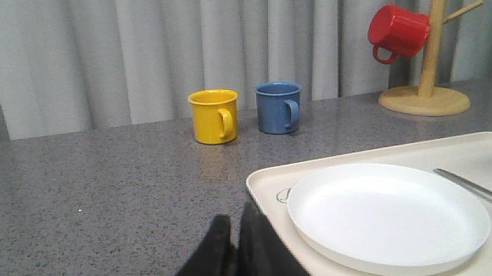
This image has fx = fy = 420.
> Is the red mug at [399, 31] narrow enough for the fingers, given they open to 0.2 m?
Yes
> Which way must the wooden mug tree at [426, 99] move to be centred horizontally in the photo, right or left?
left
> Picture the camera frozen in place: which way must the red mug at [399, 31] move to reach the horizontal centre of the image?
left
